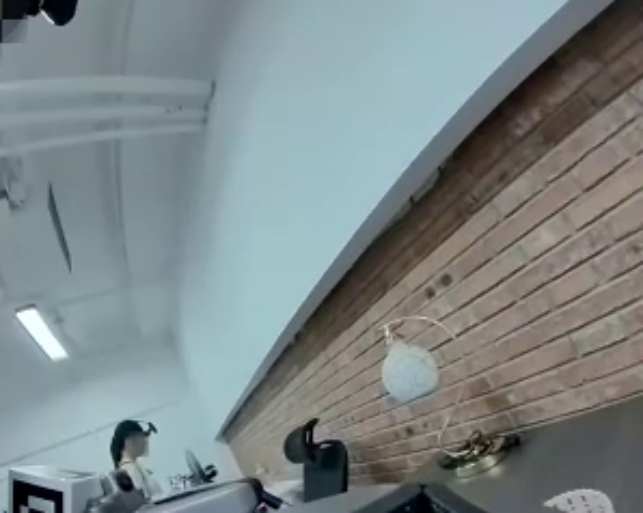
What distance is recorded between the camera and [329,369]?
1.392m

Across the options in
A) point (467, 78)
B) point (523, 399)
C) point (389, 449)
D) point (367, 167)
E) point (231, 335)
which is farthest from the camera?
point (231, 335)

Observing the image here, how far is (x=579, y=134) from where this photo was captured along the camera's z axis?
49.8cm

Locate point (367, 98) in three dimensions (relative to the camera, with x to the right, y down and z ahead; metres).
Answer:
(0.098, -0.399, 0.811)

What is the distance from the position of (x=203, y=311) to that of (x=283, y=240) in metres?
1.675

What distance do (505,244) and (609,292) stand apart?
0.251m

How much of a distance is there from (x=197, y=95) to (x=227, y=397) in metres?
2.176

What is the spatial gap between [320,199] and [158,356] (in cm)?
443.8

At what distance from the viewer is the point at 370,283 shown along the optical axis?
3.540 ft

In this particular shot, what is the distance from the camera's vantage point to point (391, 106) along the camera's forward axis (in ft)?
2.441

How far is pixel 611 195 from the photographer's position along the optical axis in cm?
45.2

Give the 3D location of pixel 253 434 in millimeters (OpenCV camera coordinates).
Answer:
(-701, 1575, 2791)

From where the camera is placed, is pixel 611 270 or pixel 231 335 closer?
pixel 611 270

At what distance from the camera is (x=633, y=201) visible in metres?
0.418

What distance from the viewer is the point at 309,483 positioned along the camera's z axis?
47.80 inches

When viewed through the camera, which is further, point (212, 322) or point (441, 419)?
point (212, 322)

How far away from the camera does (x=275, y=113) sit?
1.237 m

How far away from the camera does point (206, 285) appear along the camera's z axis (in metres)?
2.409

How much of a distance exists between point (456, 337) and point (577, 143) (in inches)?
21.78

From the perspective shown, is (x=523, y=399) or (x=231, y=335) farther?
(x=231, y=335)

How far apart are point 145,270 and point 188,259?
104.7 centimetres

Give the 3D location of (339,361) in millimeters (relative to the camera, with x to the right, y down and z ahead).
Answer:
(63, 423, 1302)

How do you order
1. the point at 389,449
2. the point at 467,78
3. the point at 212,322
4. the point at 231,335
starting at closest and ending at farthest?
the point at 467,78 → the point at 389,449 → the point at 231,335 → the point at 212,322
